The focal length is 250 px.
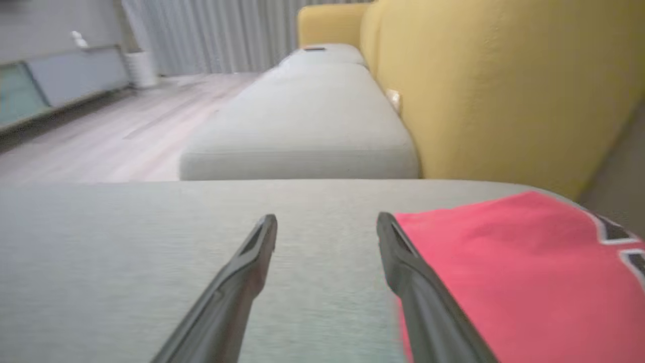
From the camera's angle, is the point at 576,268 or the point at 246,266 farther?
the point at 576,268

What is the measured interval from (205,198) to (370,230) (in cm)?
21.0

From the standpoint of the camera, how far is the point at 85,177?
1.164 metres

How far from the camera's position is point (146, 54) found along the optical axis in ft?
8.797

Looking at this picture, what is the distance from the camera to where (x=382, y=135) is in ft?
1.809

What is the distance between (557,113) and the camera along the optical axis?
0.382 meters

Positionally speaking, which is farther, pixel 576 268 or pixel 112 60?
pixel 112 60

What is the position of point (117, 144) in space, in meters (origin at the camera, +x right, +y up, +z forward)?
(-1.255, 0.344, 1.479)

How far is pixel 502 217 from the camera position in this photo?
169mm

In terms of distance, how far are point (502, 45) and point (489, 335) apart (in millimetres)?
408

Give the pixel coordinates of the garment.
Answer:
[503, 272]

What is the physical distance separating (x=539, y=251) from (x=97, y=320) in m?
0.320

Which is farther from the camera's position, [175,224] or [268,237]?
[175,224]

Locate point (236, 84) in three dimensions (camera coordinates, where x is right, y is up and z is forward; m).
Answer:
(-0.952, 1.278, 2.706)

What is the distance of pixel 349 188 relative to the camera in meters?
0.335

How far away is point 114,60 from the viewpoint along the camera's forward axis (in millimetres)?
2283

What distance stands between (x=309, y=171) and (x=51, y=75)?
2.463m

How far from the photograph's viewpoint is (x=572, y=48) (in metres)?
0.329
